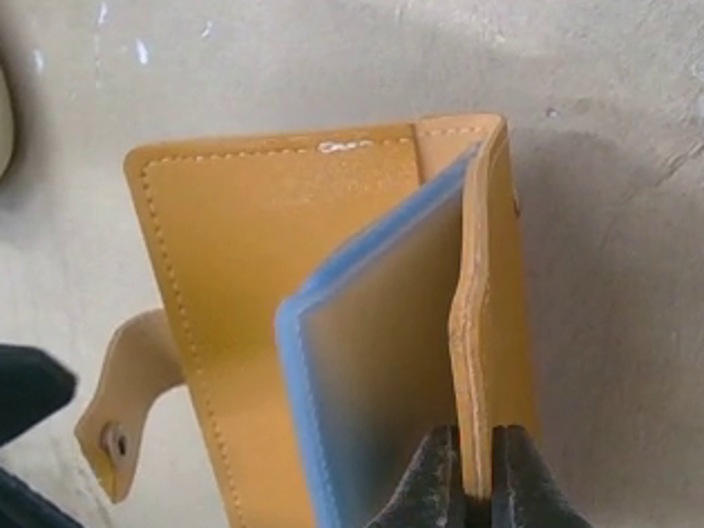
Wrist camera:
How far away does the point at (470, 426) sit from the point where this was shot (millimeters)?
Its depth is about 123 mm.
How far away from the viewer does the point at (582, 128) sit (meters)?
0.183 m, roughly.
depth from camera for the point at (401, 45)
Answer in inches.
About 8.5 in.
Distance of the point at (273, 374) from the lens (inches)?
Looks like 8.1 in.
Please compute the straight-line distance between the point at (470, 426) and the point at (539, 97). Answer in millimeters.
The distance is about 87 mm.
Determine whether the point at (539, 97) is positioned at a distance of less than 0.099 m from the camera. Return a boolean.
false
